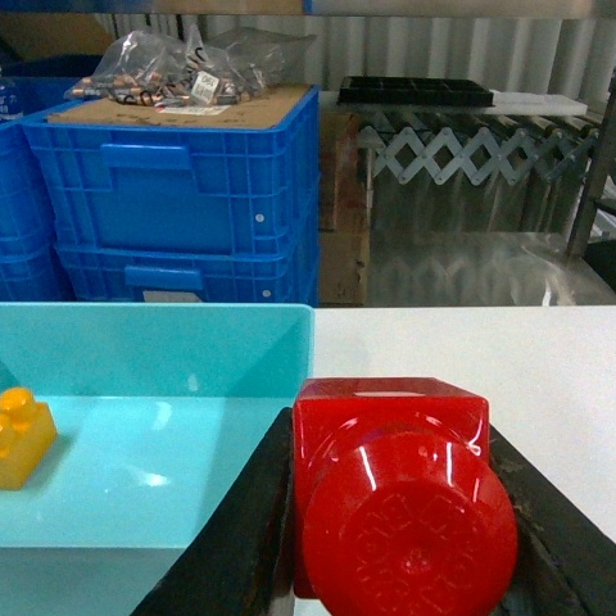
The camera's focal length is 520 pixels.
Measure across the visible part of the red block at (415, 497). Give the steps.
Physical size ≈ 3.0 cm
Endpoints: (297, 497), (507, 497)
Apparent size = 507 - 297 = 210 px
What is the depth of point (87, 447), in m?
0.428
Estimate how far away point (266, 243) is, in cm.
64.9
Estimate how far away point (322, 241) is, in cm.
108.3
